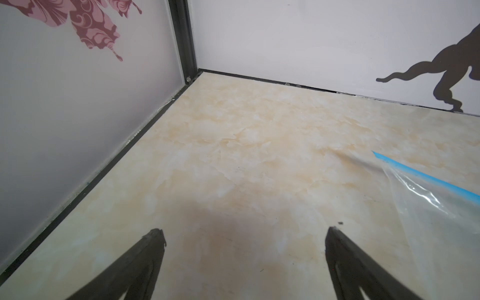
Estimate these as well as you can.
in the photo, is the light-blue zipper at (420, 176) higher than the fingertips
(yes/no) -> Yes.
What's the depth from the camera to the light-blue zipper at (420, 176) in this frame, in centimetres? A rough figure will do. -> 23
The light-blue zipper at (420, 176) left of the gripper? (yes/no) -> No.
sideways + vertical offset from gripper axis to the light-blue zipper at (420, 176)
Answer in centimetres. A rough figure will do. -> right: 25 and down: 6
